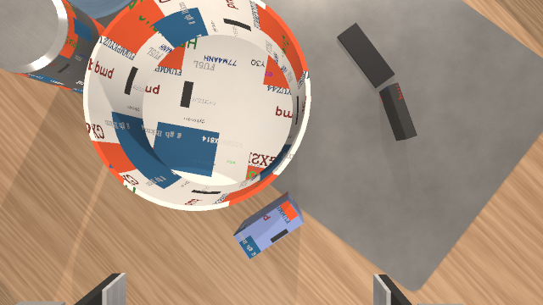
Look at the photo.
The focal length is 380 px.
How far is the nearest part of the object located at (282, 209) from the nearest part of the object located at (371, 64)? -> ~0.13 m.
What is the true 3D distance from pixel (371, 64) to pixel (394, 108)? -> ~0.06 m.
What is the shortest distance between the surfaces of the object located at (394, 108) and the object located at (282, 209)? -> ~0.11 m.
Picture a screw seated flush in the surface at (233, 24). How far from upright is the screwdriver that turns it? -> ~82 degrees.
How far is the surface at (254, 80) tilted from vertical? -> ~90 degrees.
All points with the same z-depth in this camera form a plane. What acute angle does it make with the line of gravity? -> ~87 degrees.
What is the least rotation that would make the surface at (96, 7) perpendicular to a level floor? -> ~65 degrees.
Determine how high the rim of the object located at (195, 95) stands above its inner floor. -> ~0.09 m.
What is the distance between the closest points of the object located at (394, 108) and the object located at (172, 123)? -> ~0.08 m.
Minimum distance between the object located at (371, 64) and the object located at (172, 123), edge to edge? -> ~0.06 m.
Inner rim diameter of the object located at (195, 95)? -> ~0.17 m.
